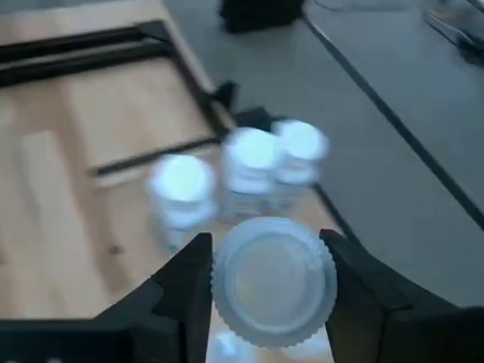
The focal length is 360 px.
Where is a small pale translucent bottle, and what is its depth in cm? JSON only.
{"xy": [271, 279], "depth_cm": 9.0}
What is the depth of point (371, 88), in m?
1.86
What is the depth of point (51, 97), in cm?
56.8
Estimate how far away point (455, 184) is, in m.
1.58
